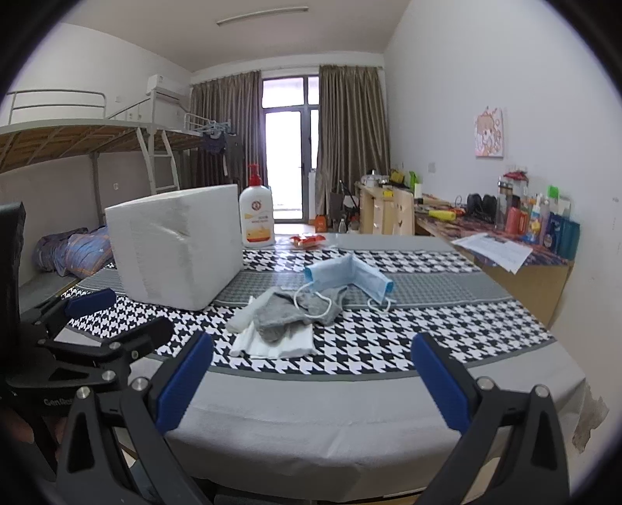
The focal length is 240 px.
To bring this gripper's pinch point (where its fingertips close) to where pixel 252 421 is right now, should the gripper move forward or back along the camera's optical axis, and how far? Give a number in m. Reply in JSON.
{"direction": "forward", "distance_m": 0.030}

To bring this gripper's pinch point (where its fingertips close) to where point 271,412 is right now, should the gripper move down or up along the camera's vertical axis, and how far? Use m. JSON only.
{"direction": "down", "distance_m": 0.086}

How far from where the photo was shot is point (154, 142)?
2065 millimetres

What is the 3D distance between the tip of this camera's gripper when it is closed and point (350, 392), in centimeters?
10.4

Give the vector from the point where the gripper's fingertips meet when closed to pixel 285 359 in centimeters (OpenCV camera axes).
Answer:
(-2.8, 6.1, 10.1)

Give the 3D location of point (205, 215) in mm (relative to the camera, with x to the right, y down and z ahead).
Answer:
(-145, -69, 301)

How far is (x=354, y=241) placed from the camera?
23.29 inches

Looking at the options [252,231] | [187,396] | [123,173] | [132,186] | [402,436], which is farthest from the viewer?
[132,186]

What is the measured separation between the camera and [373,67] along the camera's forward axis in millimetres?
2804

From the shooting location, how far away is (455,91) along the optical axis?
1.168m

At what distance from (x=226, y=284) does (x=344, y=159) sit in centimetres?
353.5

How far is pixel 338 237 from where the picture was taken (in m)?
0.636

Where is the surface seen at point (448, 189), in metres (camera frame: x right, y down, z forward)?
(1.084, -0.597, 1.606)

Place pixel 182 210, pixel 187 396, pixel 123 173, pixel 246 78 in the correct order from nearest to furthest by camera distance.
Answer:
pixel 187 396 → pixel 182 210 → pixel 123 173 → pixel 246 78

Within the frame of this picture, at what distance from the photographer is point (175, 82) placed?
2.598 m

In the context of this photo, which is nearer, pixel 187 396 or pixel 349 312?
pixel 187 396

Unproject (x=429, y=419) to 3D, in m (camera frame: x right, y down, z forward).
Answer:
(0.099, 0.129, 0.150)

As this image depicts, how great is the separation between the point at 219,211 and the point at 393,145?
3.439 meters

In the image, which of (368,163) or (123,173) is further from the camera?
(368,163)

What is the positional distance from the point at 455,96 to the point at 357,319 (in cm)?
188.5

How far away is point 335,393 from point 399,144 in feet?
10.930

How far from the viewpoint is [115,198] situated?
6.814 feet

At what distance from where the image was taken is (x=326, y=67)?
9.418ft

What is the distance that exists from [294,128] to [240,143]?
91.6 centimetres

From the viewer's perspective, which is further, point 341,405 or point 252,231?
point 252,231

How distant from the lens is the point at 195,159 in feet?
11.654

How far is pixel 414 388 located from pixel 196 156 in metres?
4.441
